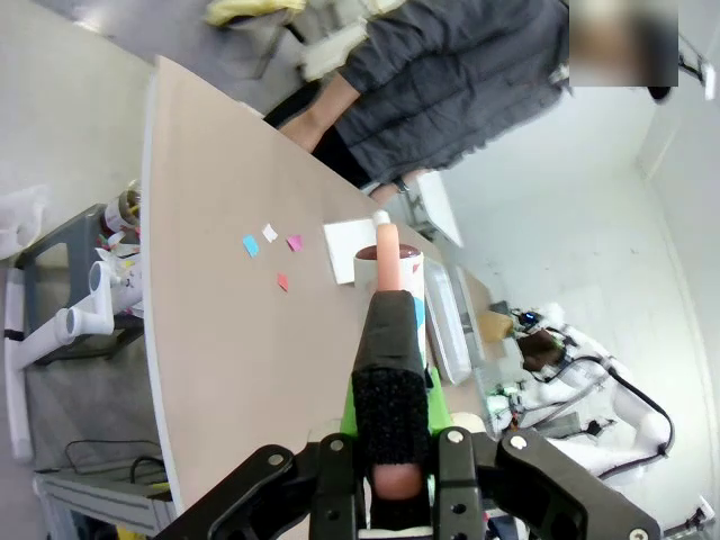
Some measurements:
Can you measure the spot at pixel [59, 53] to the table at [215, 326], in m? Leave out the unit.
1.438
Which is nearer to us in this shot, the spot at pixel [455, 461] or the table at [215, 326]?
spot at pixel [455, 461]
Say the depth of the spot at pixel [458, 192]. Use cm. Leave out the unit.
414.7
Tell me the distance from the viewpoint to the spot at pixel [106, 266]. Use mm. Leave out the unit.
425
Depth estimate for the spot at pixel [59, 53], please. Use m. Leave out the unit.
0.969
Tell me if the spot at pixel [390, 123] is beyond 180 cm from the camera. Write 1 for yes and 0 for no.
0
